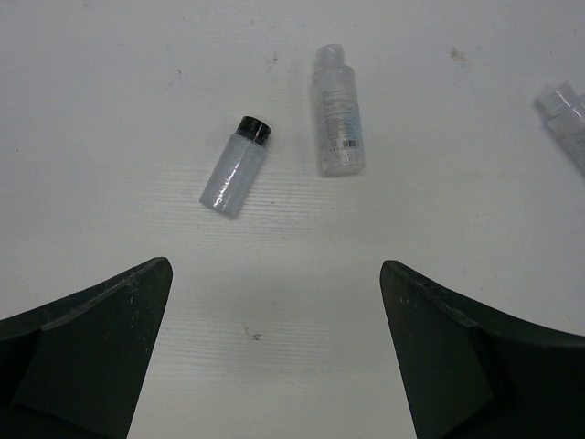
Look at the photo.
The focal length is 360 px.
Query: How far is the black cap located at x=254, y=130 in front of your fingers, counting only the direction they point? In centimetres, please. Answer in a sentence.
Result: Ignoring sideways offset, the black cap located at x=254, y=130 is ahead of the fingertips along the tool axis by 18.8 cm.
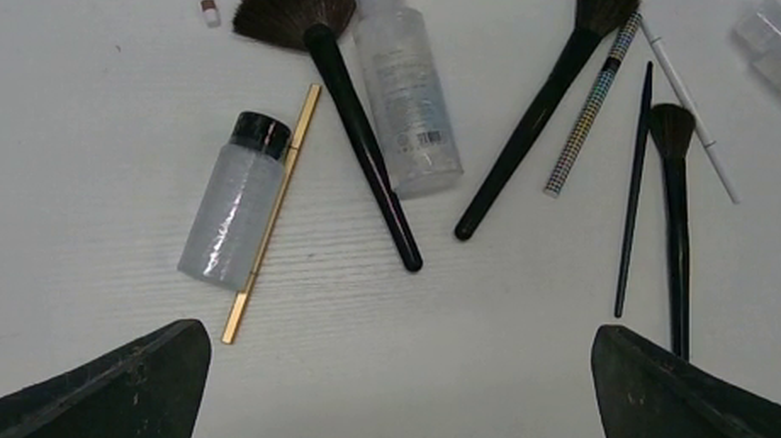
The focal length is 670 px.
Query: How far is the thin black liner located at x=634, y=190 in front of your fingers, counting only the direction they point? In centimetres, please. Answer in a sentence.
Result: Ignoring sideways offset, the thin black liner located at x=634, y=190 is ahead of the fingertips along the tool axis by 20.3 cm.
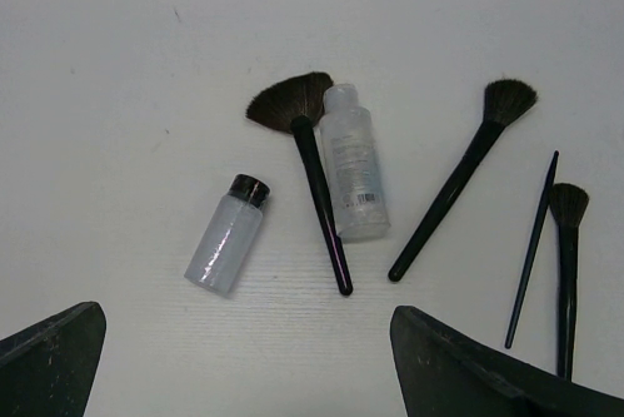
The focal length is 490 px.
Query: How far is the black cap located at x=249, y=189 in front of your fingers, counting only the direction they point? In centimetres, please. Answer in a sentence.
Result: Ignoring sideways offset, the black cap located at x=249, y=189 is ahead of the fingertips along the tool axis by 19.1 cm.
